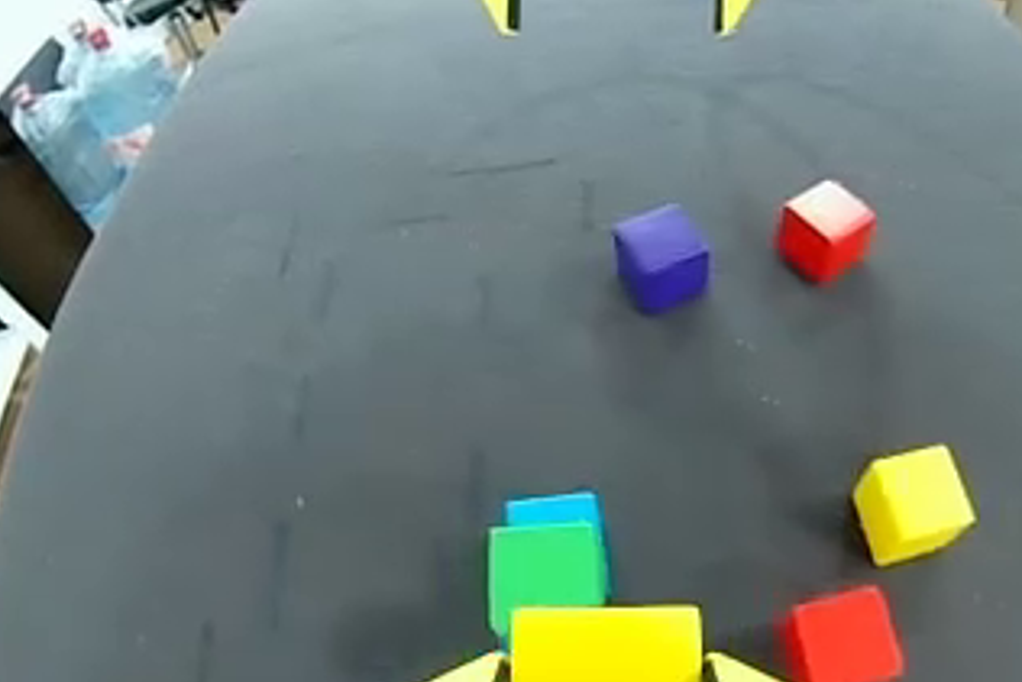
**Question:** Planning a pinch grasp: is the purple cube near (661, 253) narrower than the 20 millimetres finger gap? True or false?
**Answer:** False

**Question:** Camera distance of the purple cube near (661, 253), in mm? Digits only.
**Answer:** 277

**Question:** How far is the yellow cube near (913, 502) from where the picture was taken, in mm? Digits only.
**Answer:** 217

